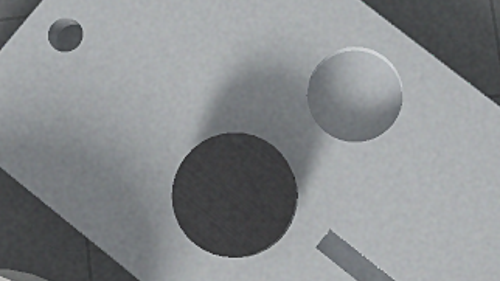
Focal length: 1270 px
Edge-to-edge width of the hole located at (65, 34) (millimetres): 13 mm
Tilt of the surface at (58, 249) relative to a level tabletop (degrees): 0 deg
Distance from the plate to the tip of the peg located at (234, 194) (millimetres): 15 mm
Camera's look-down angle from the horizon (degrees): 83 deg
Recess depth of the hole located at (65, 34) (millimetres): 14 mm
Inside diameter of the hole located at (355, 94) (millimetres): 36 mm
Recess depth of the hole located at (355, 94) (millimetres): 8 mm
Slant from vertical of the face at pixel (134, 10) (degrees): 90 deg
